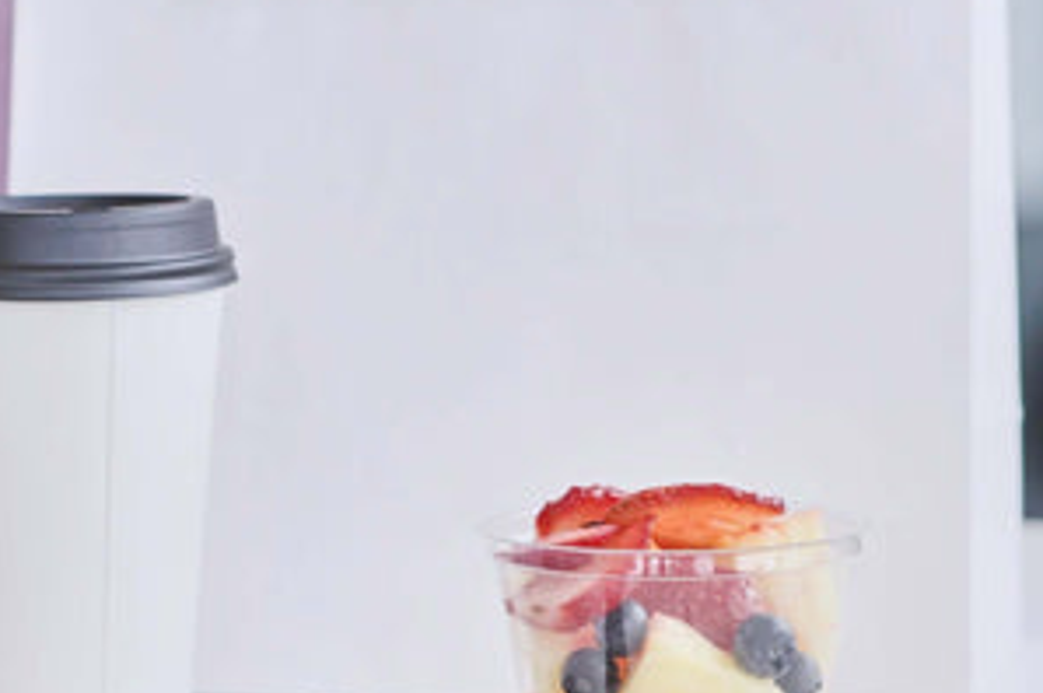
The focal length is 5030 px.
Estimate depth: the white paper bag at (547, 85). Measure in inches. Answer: roughly 54.9 in
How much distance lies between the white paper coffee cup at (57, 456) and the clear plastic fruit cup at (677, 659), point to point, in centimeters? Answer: roughly 16.8 cm
